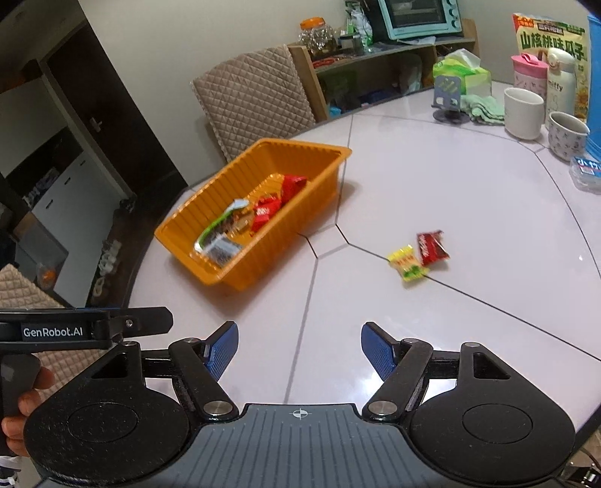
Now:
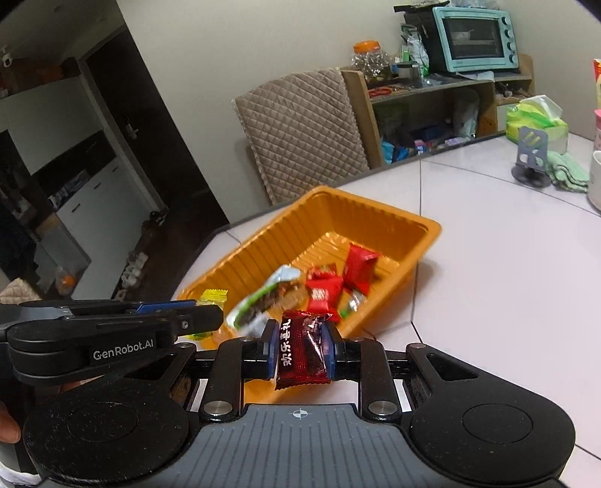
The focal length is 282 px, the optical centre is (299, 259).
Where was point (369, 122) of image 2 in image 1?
[315, 90]
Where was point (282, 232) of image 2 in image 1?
[234, 176]
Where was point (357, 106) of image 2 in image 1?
[304, 77]
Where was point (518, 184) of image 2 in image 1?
[438, 123]
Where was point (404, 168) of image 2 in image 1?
[338, 121]
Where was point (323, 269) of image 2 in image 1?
[266, 197]
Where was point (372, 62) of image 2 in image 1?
[317, 36]
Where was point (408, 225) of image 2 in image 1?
[327, 153]
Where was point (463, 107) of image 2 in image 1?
[408, 71]
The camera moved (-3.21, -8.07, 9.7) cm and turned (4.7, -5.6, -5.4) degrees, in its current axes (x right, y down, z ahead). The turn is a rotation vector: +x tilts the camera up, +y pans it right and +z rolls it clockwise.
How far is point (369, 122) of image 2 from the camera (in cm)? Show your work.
Same point in image 1: (315, 90)
Lens distortion: too large to triangulate
Estimated depth ≈ 89.7 cm
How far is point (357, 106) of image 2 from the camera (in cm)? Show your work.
Same point in image 1: (304, 77)
Lens distortion: too large to triangulate
Estimated depth ≈ 92.1 cm
